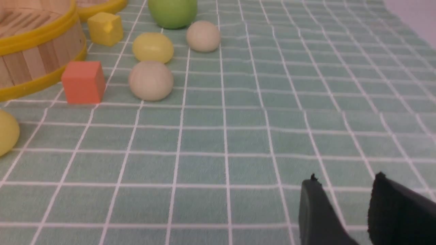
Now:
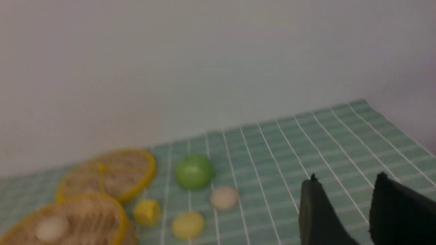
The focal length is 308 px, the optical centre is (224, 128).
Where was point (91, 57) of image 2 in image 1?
out of view
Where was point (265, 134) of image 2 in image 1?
[265, 6]
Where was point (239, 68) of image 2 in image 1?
out of view
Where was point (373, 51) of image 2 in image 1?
out of view
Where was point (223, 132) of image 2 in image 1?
out of view
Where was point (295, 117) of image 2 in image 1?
out of view
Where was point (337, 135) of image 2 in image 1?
[348, 21]
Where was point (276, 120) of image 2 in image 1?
out of view
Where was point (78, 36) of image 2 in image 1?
out of view
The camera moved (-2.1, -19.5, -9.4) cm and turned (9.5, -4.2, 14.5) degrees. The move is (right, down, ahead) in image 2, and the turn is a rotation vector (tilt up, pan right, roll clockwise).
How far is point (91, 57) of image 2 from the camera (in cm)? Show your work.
Match in image 1: out of view, so can't triangulate
Estimated depth ≈ 69.3 cm
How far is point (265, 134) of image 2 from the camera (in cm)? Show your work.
Match in image 1: (265, 6)
Lens distortion: small
With the camera's turn undone = (265, 6) rotated by (-9.5, 4.2, -14.5) degrees = (261, 52)
Disparity in y = 52 − 134 = -82 px
Pixels from centre = 52 − 128 = -76 px
Depth = (focal length × move down − pixels from centre × move ahead) ÷ disparity = (308 × (-19.5) − (-76) × (-9.4)) ÷ (-82) = (-6006 − 714.4) ÷ (-82) = -6720.4 ÷ (-82) = 82.0 cm
